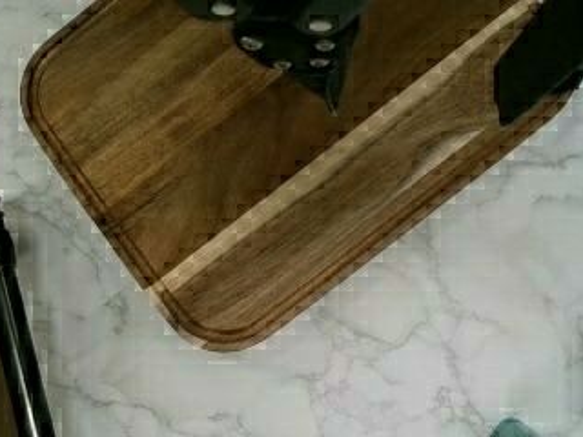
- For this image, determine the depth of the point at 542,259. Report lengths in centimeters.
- 43.1 centimeters.
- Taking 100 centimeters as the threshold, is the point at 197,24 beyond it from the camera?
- No.
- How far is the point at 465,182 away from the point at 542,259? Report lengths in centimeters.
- 8.3 centimeters.
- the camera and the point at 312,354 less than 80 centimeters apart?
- Yes.
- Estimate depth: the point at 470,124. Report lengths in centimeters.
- 43.7 centimeters.
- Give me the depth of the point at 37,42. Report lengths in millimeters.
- 507 millimeters.
